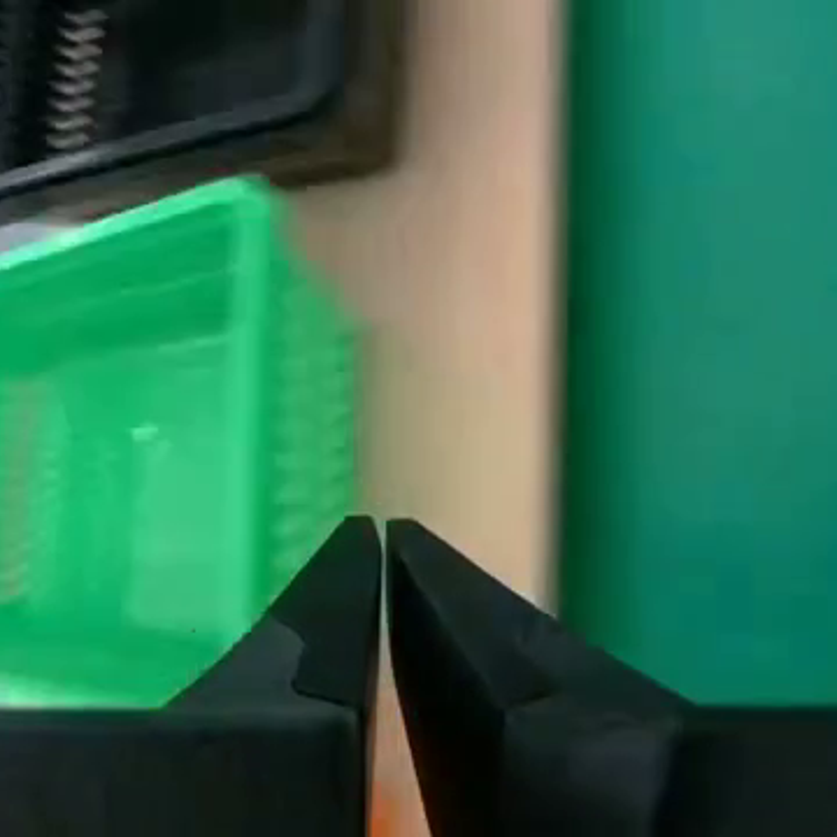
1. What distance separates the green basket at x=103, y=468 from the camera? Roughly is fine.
Approximately 247 mm.
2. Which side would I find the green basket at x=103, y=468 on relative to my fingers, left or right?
Left.
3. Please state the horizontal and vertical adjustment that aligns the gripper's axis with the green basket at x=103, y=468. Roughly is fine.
Left 79 mm, then down 42 mm.
